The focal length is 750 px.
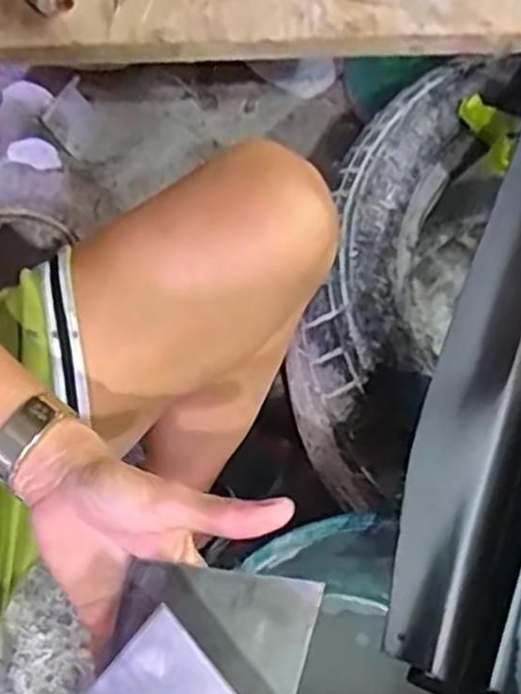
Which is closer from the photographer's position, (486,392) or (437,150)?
(486,392)

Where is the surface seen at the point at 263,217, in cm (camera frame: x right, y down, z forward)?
(-0.1, -7.5, 49.0)

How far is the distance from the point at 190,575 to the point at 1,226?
0.539 m

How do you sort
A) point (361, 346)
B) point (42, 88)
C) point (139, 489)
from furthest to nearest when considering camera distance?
point (42, 88) → point (361, 346) → point (139, 489)

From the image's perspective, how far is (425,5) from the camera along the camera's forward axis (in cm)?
67.5

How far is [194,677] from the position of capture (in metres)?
0.294

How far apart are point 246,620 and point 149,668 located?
0.063m

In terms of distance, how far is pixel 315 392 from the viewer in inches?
29.30

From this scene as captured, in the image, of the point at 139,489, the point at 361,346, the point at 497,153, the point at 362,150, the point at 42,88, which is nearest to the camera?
the point at 139,489

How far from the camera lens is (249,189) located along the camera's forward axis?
1.616 ft

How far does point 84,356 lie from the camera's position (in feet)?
1.592

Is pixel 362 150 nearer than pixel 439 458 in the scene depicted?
No

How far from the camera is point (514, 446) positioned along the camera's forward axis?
0.554 meters

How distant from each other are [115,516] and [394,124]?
1.924ft

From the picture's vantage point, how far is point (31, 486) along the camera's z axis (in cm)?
37.8

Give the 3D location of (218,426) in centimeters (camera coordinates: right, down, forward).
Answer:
(-3.4, 6.5, 59.3)

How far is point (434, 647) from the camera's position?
1.464ft

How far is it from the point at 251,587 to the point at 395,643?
0.473 ft

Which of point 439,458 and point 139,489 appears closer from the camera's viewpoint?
point 139,489

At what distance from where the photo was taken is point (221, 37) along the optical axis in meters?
0.641

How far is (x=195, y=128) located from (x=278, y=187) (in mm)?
657

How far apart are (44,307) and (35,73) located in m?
0.686

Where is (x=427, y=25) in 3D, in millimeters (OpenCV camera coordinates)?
(123, -238, 663)
